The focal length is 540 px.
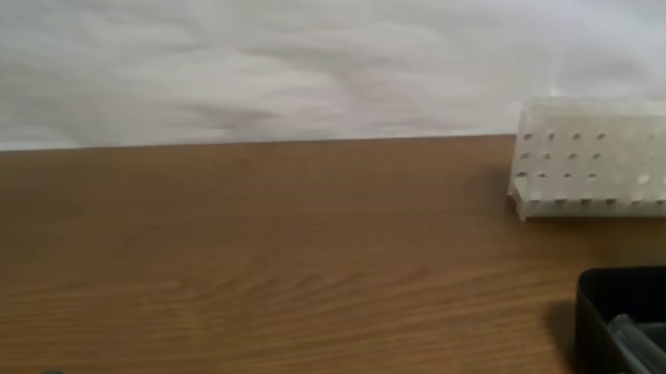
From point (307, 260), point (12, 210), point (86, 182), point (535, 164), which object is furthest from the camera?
point (86, 182)

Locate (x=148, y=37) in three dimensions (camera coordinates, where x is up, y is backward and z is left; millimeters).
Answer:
(159, -577, 197)

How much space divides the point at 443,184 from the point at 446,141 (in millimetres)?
108

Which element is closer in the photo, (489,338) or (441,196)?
(489,338)

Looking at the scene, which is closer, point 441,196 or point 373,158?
point 441,196

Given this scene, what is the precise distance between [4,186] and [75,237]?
0.151 metres

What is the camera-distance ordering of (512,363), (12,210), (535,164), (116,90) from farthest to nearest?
(116,90), (12,210), (535,164), (512,363)

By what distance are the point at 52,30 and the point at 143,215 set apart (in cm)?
23.7

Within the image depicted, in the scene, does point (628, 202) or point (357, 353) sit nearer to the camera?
point (357, 353)

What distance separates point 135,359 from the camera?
0.342 metres

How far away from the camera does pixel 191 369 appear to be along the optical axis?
0.334 metres

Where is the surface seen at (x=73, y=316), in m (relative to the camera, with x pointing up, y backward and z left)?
(-0.094, -0.380, 0.186)

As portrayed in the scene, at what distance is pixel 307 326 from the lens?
367 mm

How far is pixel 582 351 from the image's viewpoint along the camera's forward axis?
0.333m

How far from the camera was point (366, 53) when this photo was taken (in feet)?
1.952

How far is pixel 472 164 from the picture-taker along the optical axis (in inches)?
22.84

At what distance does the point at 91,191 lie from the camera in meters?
0.543

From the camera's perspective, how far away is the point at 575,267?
0.418 meters

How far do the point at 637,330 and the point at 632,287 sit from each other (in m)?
0.029

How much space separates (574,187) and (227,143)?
38.0cm

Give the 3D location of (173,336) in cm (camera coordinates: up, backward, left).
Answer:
(-10.2, -35.9, 10.8)

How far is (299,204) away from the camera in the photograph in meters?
0.514

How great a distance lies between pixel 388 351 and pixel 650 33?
0.489 metres
